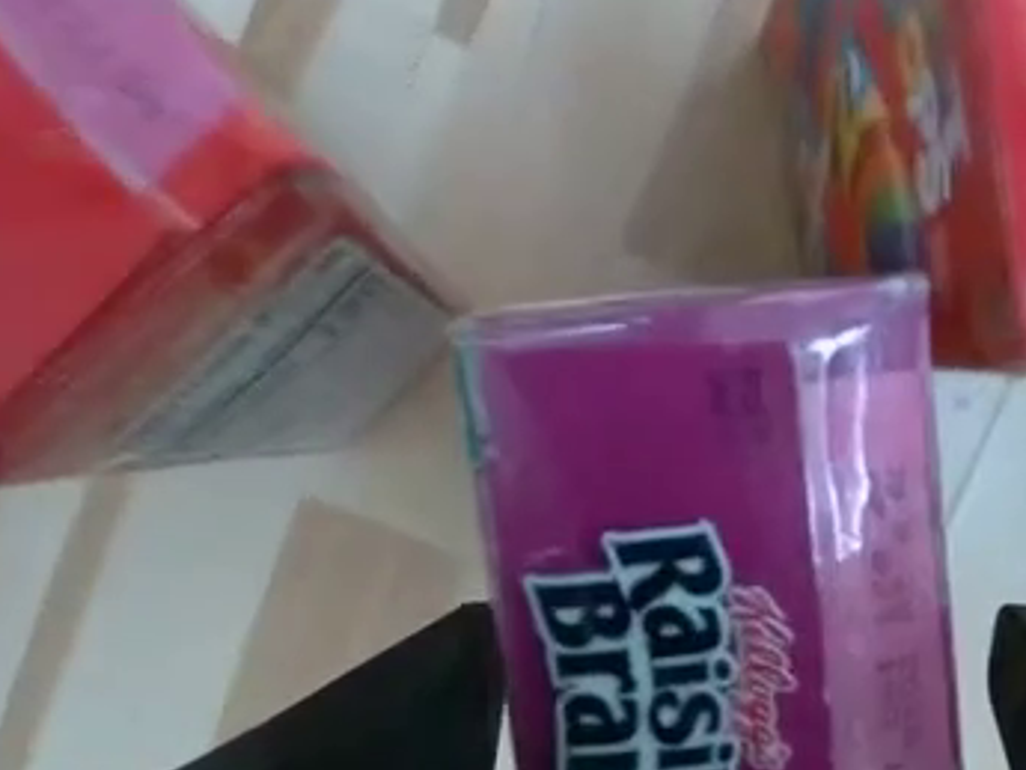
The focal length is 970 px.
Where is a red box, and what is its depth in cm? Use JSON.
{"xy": [99, 286], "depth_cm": 8.2}
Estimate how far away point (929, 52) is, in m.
0.101
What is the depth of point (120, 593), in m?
0.199
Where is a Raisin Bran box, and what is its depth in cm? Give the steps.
Position in the image: (700, 423)
Edge pixels: (508, 668), (947, 629)
Span in pixels = sqrt((947 - 508)^2 + (668 - 629)^2) = 441 px
Actual span: about 4.0 cm
Depth = focal length * actual span / span in pixels = 970 * 4.0 / 441 = 8.8 cm
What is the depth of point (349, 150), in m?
0.192
